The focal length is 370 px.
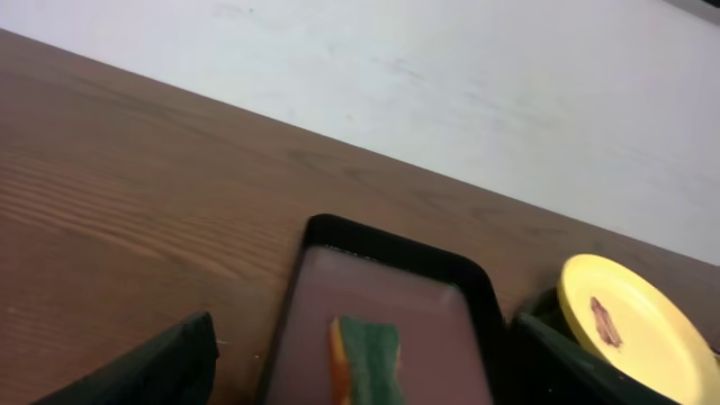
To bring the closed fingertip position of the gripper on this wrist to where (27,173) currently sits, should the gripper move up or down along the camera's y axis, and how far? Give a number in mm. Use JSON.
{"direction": "up", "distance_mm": 59}

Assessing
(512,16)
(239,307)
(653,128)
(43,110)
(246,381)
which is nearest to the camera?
(246,381)

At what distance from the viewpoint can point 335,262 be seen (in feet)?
1.168

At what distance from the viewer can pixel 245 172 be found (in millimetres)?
432

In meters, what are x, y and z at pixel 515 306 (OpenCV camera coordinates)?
(0.171, 0.115, 0.403)

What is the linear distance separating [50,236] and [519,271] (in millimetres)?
480

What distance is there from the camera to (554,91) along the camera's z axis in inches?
22.09

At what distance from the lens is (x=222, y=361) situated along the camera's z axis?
0.243 metres

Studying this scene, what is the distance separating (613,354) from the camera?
0.368 meters

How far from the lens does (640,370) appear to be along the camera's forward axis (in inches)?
14.43

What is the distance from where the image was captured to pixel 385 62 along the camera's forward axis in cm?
53.6

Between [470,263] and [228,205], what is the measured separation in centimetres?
25.5

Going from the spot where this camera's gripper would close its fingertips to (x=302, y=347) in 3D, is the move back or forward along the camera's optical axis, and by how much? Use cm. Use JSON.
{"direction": "forward", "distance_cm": 17.4}

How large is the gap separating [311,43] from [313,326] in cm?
40.3

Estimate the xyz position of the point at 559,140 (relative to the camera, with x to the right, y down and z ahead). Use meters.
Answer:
(0.327, -0.104, 0.601)

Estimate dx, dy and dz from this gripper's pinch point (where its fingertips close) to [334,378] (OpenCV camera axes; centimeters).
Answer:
(-1.8, 8.9, 15.8)

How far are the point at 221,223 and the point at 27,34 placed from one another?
457 millimetres

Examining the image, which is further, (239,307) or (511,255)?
(511,255)

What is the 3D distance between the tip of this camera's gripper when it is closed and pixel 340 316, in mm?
209

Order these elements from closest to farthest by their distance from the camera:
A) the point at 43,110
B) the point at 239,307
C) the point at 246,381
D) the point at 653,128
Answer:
the point at 246,381, the point at 239,307, the point at 43,110, the point at 653,128

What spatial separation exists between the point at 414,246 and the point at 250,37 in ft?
1.250

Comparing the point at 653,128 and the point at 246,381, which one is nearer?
the point at 246,381

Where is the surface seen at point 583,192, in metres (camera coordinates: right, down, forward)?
(0.399, -0.018, 0.654)

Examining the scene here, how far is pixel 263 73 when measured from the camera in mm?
543

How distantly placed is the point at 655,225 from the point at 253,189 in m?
0.741

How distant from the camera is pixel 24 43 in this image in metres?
0.500

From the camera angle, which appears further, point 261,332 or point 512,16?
point 512,16
